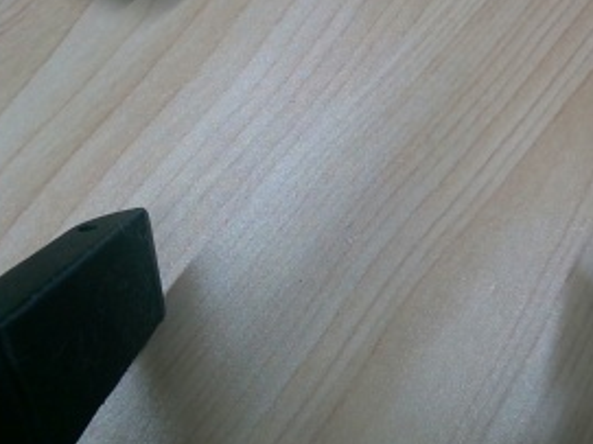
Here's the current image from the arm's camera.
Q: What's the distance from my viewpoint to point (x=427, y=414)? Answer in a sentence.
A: The distance from the camera to point (x=427, y=414) is 3.3 inches.
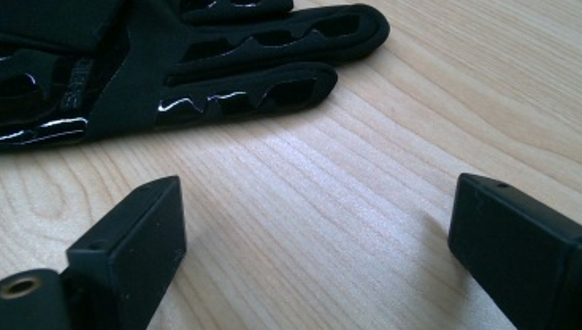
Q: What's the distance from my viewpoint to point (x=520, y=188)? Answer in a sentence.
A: The distance from the camera to point (x=520, y=188) is 4.4 inches.
